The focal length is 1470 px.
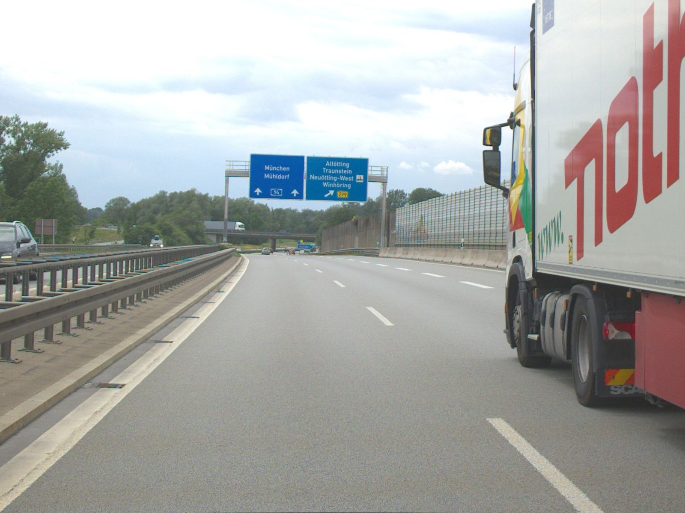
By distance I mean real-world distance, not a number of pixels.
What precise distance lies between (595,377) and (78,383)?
4.90 meters

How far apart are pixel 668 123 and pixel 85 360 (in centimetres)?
856

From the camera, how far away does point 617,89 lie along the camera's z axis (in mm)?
11334

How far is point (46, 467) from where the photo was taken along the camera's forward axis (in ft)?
32.1

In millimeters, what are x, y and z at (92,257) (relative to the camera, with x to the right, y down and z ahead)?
(-5227, 31, 30573)

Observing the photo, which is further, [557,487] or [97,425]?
[97,425]

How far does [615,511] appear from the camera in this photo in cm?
829

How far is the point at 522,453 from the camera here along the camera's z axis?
10.3 m

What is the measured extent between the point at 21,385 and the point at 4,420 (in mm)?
2278

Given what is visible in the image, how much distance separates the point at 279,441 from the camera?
11052 mm

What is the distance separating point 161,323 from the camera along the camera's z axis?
2368 centimetres

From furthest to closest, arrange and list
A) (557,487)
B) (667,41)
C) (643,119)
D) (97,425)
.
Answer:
(97,425) > (643,119) > (667,41) > (557,487)

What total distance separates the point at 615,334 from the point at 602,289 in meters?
0.44

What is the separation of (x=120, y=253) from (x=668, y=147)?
27309 mm

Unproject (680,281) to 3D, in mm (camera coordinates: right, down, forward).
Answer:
(2186, 159, 9506)

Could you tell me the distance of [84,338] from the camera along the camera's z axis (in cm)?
1892

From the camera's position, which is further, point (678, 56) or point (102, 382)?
point (102, 382)

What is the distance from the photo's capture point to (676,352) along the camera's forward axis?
10966mm

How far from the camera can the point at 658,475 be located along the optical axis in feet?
31.0

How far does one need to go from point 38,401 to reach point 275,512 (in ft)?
16.1

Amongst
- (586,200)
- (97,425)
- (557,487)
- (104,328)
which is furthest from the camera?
(104,328)

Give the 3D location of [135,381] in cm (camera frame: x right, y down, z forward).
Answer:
(-216, 130, 1527)

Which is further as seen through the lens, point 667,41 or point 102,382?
point 102,382
